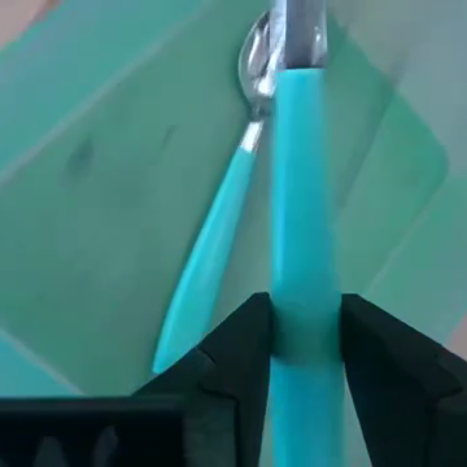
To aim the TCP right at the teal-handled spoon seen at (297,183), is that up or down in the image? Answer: up
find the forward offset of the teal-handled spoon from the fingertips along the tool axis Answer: roughly 0.3 inches
